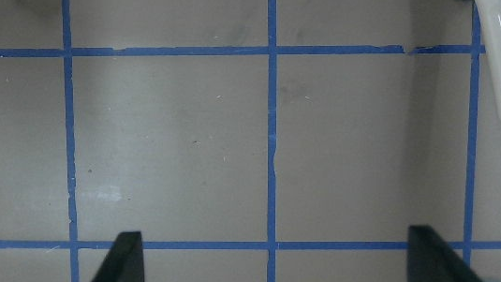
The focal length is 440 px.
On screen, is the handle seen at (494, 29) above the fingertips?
Yes.
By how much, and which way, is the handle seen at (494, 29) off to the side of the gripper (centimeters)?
24.7 centimeters to the right.
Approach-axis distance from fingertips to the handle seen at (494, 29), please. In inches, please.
11.7 inches.
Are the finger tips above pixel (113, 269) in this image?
Yes.
